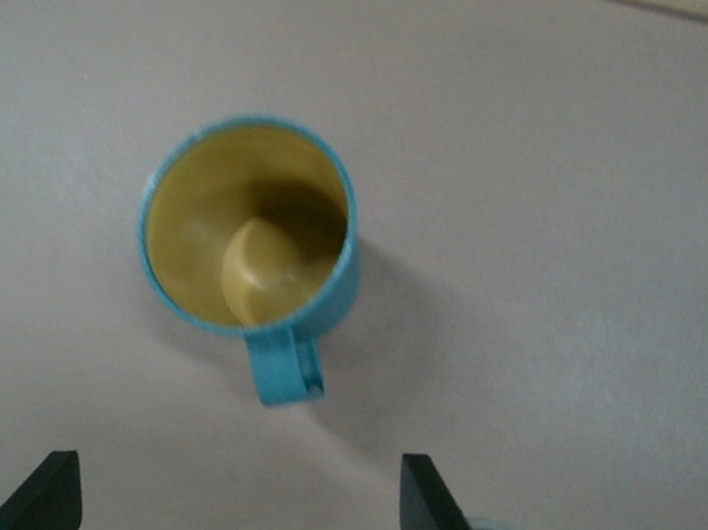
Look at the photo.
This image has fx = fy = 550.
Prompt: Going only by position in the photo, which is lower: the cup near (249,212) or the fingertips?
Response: the fingertips

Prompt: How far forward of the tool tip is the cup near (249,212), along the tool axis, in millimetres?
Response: 134

